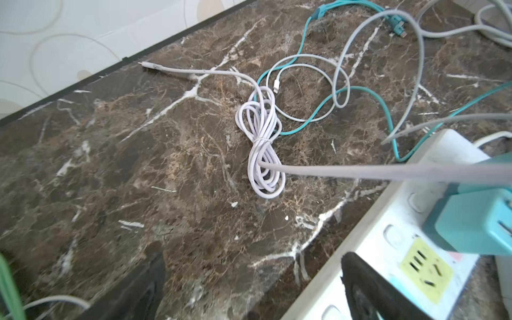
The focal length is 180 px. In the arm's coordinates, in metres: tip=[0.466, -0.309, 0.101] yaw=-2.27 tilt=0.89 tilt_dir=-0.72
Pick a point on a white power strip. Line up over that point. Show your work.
White power strip: pixel (381, 238)
Going straight down, the gripper lands at: (249, 255)
Error right in the picture ≈ 0.114 m
Error up in the picture ≈ 0.012 m
Picture right, in the arm's axes = (cos(yaw), sin(yaw)) = (cos(-2.27), sin(-2.27)) = (-0.644, -0.765)
Picture up, in the arm's axes = (-sin(yaw), cos(yaw)) = (0.765, -0.644)
Move = error right × picture right + error up × picture up = 0.114 × (-0.644, -0.765) + 0.012 × (0.765, -0.644) = (-0.064, -0.095) m
New position = tip + move = (0.466, -0.309) + (-0.064, -0.095) = (0.402, -0.404) m
Distance to move = √((-0.064)² + (-0.095)²) = 0.115 m
Lined up before the move (within 0.02 m)? 0.115 ≥ 0.02, so no
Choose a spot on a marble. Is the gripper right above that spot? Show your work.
Marble: pixel (123, 164)
Going straight down, the gripper lands at: (249, 255)
Error right in the picture ≈ -0.142 m
Error up in the picture ≈ 0.086 m
Picture right, in the arm's axes = (cos(yaw), sin(yaw)) = (cos(-2.27), sin(-2.27)) = (-0.644, -0.765)
Picture up, in the arm's axes = (-sin(yaw), cos(yaw)) = (0.765, -0.644)
Move = error right × picture right + error up × picture up = -0.142 × (-0.644, -0.765) + 0.086 × (0.765, -0.644) = (0.157, 0.053) m
New position = tip + move = (0.466, -0.309) + (0.157, 0.053) = (0.623, -0.256) m
Distance to move = √(0.157² + 0.053²) = 0.166 m
Lined up (within 0.02 m)? 0.166 ≥ 0.02, so no
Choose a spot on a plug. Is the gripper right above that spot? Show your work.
Plug: pixel (395, 20)
Going straight down, the gripper lands at: (249, 255)
Error right in the picture ≈ 0.247 m
Error up in the picture ≈ 0.331 m
Picture right, in the arm's axes = (cos(yaw), sin(yaw)) = (cos(-2.27), sin(-2.27)) = (-0.644, -0.765)
Picture up, in the arm's axes = (-sin(yaw), cos(yaw)) = (0.765, -0.644)
Move = error right × picture right + error up × picture up = 0.247 × (-0.644, -0.765) + 0.331 × (0.765, -0.644) = (0.094, -0.402) m
New position = tip + move = (0.466, -0.309) + (0.094, -0.402) = (0.560, -0.711) m
Distance to move = √(0.094² + (-0.402)²) = 0.413 m
Lined up (within 0.02 m)? 0.413 ≥ 0.02, so no
